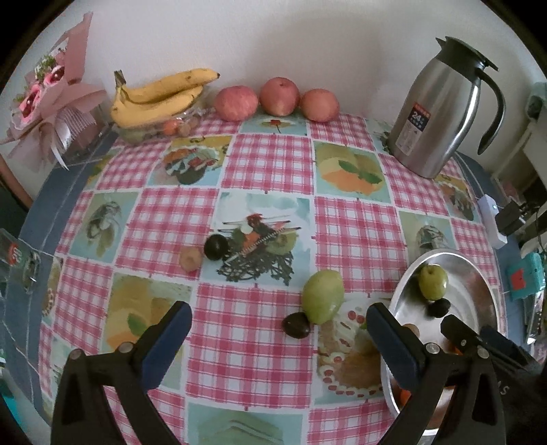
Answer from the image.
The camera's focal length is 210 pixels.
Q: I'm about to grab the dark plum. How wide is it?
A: 1.0 inches
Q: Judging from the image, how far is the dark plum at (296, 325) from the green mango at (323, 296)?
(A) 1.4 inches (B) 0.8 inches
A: (A) 1.4 inches
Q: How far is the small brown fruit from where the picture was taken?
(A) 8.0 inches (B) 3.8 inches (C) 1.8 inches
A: (A) 8.0 inches
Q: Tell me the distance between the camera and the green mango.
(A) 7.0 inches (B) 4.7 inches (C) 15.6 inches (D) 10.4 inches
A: (A) 7.0 inches
